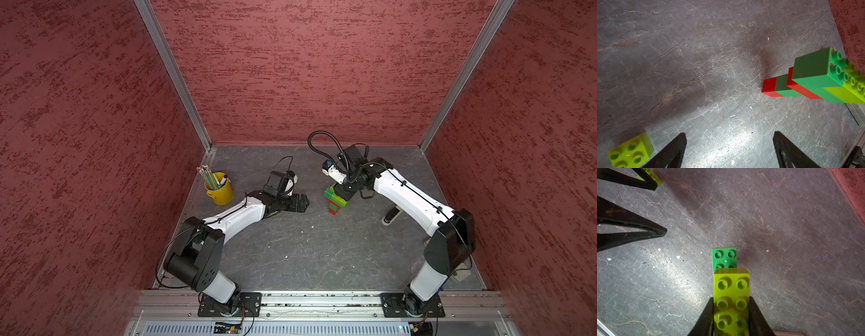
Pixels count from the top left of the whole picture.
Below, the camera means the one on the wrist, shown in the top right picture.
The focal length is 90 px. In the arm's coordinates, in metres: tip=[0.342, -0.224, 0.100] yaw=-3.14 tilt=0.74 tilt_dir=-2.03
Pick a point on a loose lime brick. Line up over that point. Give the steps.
Loose lime brick: at (630, 151)
Where the gripper would land: (712, 121)
Gap right in the picture ≈ -0.104 m
Gap up in the picture ≈ -0.022 m
Picture right, in the arm's axes = (cos(yaw), sin(yaw)) = (cos(-3.14), sin(-3.14)) = (-1.000, -0.002)
Picture up, in the arm's axes = (-sin(yaw), cos(yaw)) = (0.002, -1.000)
Move = gap right × picture right + gap up × picture up = -0.104 × (-1.000, -0.002) + (-0.022) × (0.002, -1.000) = (0.104, 0.022) m
New position = tip + move = (0.342, -0.224) + (0.104, 0.022) = (0.446, -0.202) m
Length of the move = √(0.104² + 0.022²) = 0.106 m
Already lined up (within 0.02 m)? 0.106 ≥ 0.02, so no
